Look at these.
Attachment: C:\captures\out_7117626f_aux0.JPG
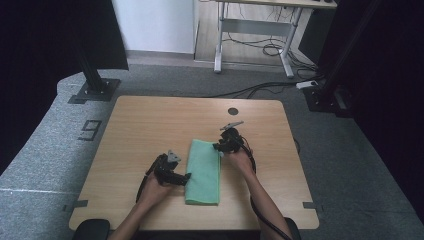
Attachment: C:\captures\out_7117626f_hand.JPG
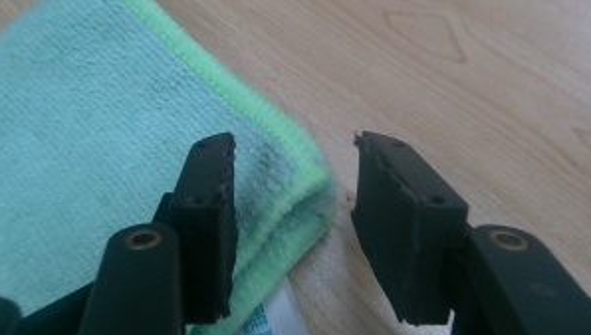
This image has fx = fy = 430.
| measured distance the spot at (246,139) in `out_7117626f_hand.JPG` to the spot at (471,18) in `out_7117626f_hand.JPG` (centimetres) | 10 |
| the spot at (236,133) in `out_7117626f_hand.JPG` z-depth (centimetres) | 10 |
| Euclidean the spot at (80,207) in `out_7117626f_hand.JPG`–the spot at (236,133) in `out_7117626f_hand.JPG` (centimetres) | 4 |
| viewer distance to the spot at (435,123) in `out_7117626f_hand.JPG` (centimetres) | 13 |
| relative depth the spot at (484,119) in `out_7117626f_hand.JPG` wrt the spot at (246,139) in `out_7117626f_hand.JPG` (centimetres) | 4 |
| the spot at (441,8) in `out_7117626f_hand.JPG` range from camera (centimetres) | 15 |
